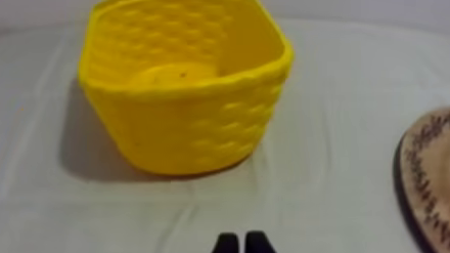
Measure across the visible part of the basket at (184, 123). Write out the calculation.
Physical span ≈ 17.8 cm
Edges: (77, 77), (284, 83)
Span in the image = sqrt((284 - 77)^2 + (83 - 77)^2) = 207 px
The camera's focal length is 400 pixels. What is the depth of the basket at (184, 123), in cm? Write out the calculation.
Distance = focal length * physical span / span in the image = 400 * 17.8 / 207 = 34.4 cm
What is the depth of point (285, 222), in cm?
35.2
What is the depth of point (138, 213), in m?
0.351
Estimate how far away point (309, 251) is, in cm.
33.0
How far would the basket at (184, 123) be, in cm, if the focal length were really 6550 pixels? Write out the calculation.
Distance = focal length * physical span / span in the image = 6550 * 17.8 / 207 = 563.2 cm
